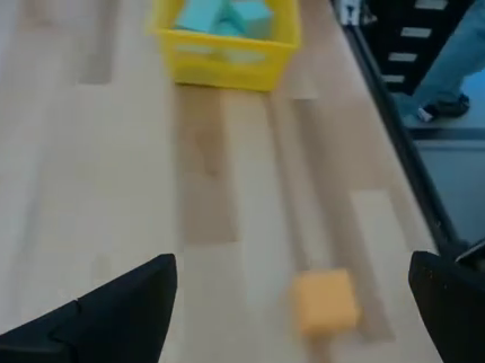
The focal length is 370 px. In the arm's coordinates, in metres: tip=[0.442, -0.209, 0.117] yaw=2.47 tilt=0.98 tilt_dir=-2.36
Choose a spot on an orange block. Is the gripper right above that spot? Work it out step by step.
Orange block: at (327, 308)
Where the gripper would land: (243, 361)
Offset right in the picture: about 0.042 m
Offset up in the picture: about 0.022 m
Picture right, in the arm's axes = (cos(yaw), sin(yaw)) = (cos(2.47), sin(2.47)) = (-0.783, 0.622)
Picture up, in the arm's axes = (-sin(yaw), cos(yaw)) = (-0.622, -0.783)
Move = offset right * picture right + offset up * picture up = 0.042 * (-0.783, 0.622) + 0.022 * (-0.622, -0.783) = (-0.047, 0.009) m
New position = tip + move = (0.442, -0.209) + (-0.047, 0.009) = (0.395, -0.200) m
Distance to move = sqrt((-0.047)^2 + 0.009^2) = 0.048 m
Lined up (within 0.02 m)? 0.048 >= 0.02, so no
